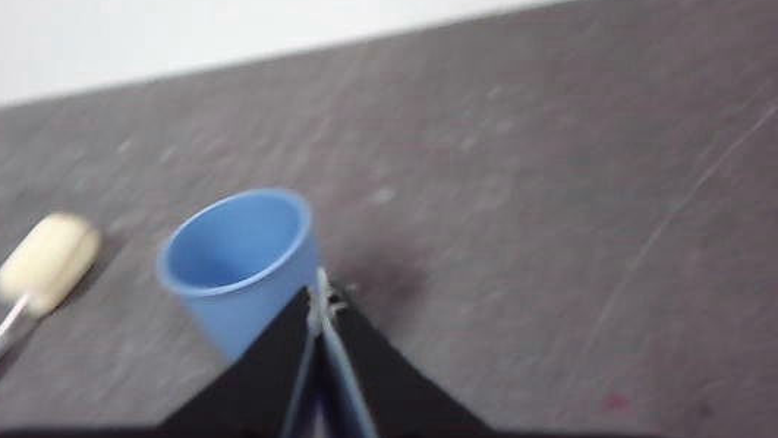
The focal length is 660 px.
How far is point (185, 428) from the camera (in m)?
0.078
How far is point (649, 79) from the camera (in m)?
0.535
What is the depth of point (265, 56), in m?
0.861
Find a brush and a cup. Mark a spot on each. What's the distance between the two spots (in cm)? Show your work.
Brush: at (18, 301), depth ~ 52.3 cm
Cup: at (238, 262), depth ~ 39.4 cm
Difference across the image ~ 19.5 cm
Depth difference = 52.3 - 39.4 = 12.9 cm
Total distance = sqrt(difference across the image**2 + depth difference**2) = sqrt(19.5**2 + 12.9**2) = 23.4 cm
